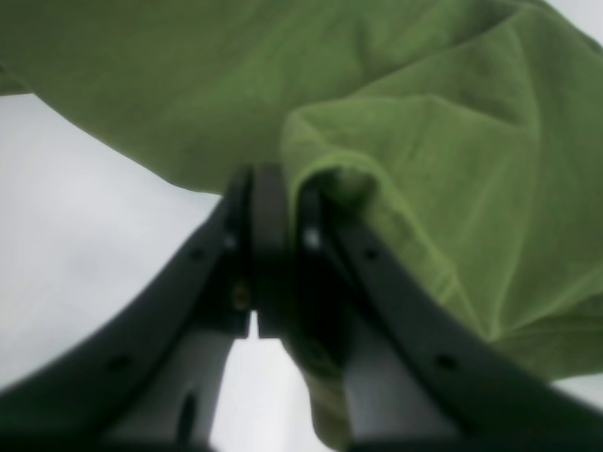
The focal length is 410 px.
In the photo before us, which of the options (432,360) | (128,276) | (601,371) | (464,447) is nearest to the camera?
(464,447)

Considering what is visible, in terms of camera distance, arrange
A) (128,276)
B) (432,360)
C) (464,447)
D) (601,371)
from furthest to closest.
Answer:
1. (128,276)
2. (601,371)
3. (432,360)
4. (464,447)

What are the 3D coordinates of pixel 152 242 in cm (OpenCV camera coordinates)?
(-11.1, 1.2, 30.2)

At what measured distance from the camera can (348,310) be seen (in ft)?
0.261

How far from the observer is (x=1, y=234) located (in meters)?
0.331

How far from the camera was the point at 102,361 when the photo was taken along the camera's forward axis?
0.058 m

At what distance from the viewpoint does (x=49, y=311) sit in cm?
30.8

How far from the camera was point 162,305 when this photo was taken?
6.9 cm

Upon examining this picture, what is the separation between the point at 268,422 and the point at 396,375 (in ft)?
0.727

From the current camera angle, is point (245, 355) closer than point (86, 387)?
No

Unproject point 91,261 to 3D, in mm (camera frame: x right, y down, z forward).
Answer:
(-160, 27, 309)

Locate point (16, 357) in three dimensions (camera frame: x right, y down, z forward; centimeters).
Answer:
(-21.6, 9.9, 30.6)

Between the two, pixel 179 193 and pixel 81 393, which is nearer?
pixel 81 393

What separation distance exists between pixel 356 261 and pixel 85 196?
0.997ft

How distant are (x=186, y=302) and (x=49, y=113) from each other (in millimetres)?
360

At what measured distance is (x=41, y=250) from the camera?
1.050ft

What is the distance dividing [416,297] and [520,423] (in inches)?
1.02

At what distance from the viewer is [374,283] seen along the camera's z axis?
0.076 metres

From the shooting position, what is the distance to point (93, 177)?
1.063 ft

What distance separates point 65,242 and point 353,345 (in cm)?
30.6

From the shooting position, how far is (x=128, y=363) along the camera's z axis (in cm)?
5.8

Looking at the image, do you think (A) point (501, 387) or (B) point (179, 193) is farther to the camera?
(B) point (179, 193)

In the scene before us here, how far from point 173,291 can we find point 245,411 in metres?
0.217
